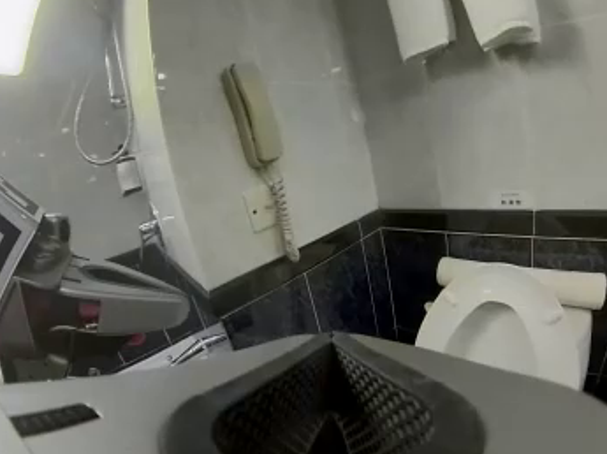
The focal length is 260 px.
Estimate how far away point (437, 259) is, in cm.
76.4
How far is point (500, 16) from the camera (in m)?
0.396
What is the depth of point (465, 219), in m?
0.669
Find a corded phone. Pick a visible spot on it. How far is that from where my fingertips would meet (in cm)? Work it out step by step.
Where the fingertips would meet: pixel (315, 318), depth ≈ 10.7 cm
Corded phone: pixel (245, 87), depth ≈ 48.6 cm
Ahead = object depth - fingertip depth = 48.6 - 10.7 = 37.9 cm
Right of the fingertips ≈ -16.3 cm
Down from the fingertips ≈ -26.3 cm
Total distance = sqrt(ahead^2 + right^2 + down^2) = sqrt(37.9^2 + (-16.3)^2 + (-26.3)^2) = 48.9 cm
